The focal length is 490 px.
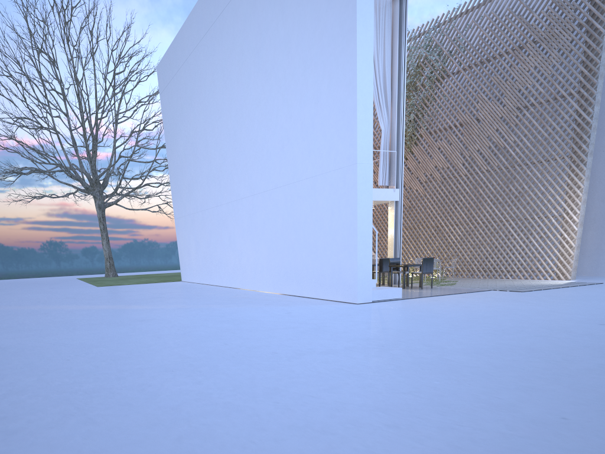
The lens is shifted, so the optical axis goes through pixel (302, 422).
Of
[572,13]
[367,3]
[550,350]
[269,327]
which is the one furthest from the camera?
[572,13]

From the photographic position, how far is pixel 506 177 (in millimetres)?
8951

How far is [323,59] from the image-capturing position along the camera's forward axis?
16.6 ft

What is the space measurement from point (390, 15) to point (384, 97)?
966mm

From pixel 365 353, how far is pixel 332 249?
3156 millimetres

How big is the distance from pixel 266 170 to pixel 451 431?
6.23m

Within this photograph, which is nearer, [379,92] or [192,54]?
[379,92]

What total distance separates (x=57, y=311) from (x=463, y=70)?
745cm

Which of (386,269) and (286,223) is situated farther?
(386,269)

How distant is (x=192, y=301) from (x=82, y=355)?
3.63 meters

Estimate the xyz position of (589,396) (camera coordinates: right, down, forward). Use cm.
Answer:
(112, -10, 190)

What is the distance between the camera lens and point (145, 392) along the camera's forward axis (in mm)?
2237

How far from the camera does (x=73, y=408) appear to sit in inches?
80.5

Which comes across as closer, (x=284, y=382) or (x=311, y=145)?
(x=284, y=382)

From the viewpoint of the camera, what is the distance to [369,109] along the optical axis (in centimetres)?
479

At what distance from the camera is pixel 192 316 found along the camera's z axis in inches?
194

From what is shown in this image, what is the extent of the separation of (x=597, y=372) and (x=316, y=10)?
5010mm

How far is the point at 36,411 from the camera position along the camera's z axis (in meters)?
2.02

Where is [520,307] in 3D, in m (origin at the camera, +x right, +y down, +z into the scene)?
(2.03, -1.07, 4.52)

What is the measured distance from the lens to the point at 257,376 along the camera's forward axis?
2.43 meters

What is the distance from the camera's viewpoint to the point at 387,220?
9963 mm

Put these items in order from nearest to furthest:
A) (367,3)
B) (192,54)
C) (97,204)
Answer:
1. (367,3)
2. (192,54)
3. (97,204)

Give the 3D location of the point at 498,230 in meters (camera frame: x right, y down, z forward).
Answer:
(3.22, -3.14, 7.97)
